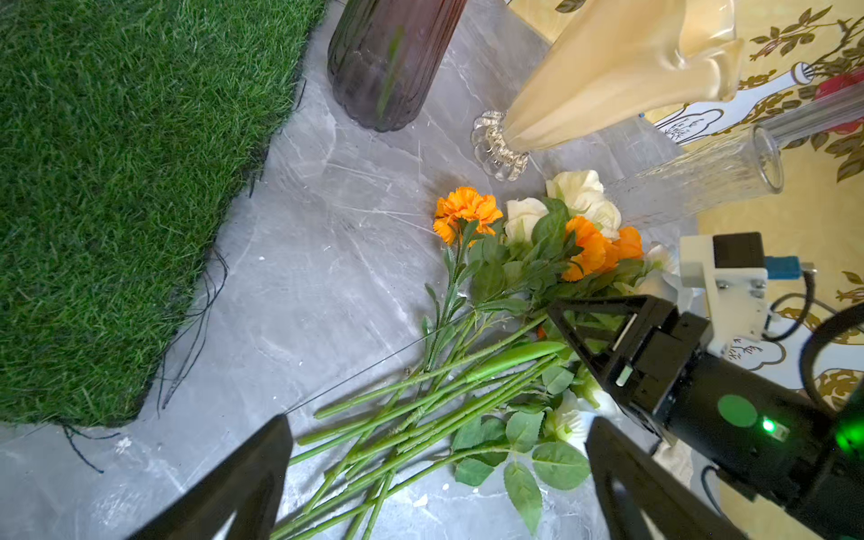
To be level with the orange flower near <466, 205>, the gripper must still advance 0.242 m.
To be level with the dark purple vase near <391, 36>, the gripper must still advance 0.223 m.
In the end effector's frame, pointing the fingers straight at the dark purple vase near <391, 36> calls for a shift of 0.033 m left and 0.129 m up.
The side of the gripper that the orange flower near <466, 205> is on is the right.
